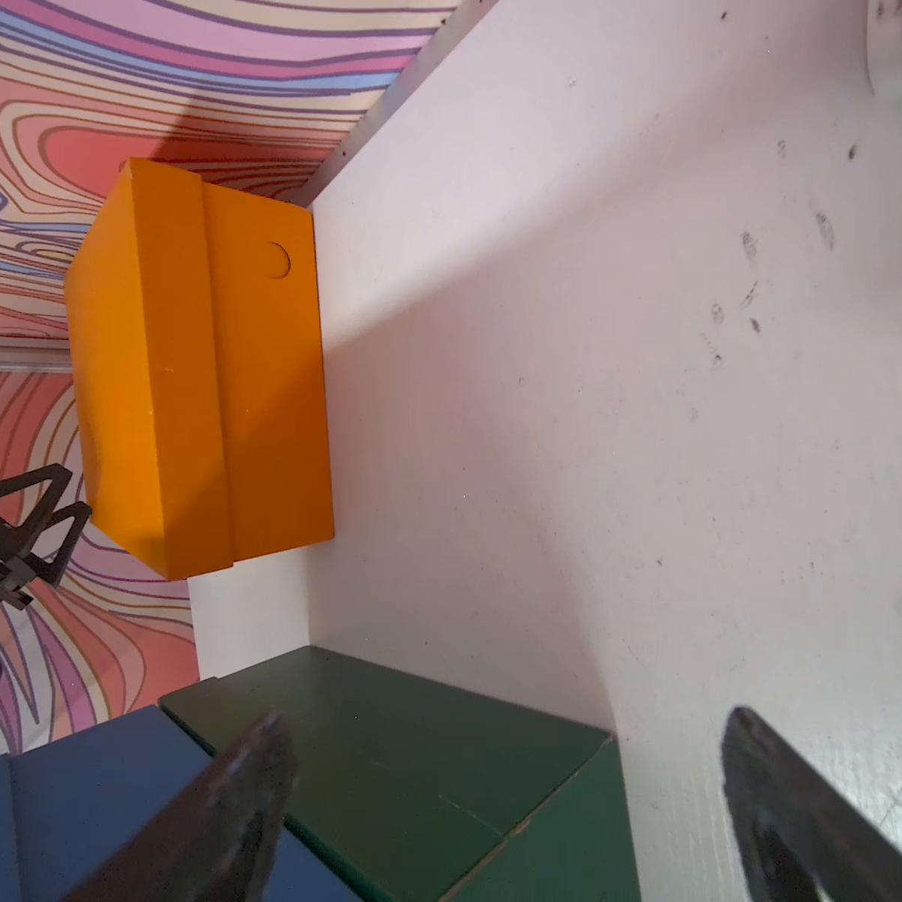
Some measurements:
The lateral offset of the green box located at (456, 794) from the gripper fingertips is 0.025 m to the left.
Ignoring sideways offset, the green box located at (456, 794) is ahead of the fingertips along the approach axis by 0.064 m.
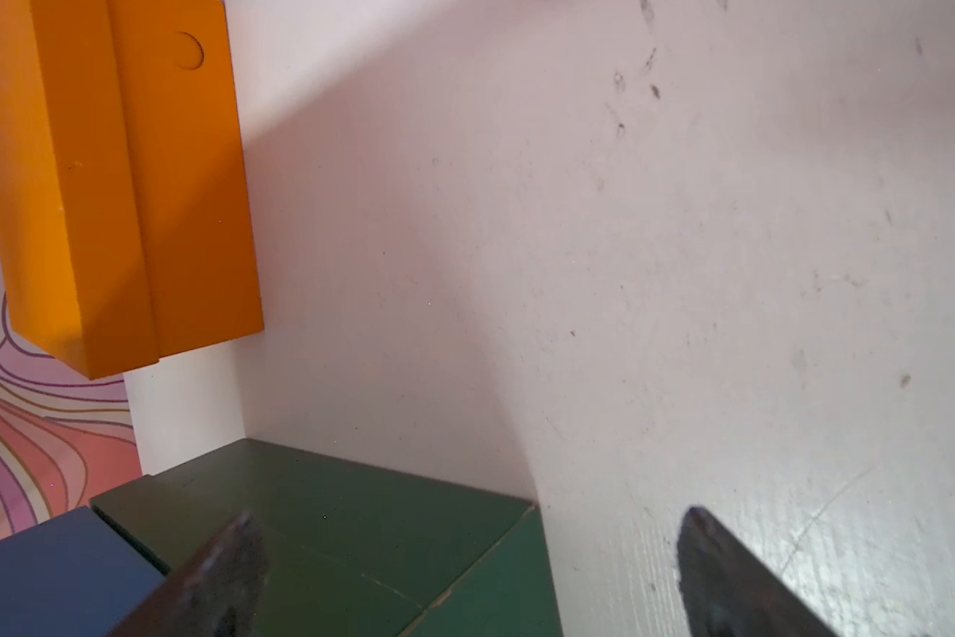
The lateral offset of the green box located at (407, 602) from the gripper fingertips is 0.027 m to the left.
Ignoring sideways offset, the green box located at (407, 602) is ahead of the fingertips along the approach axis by 0.045 m.
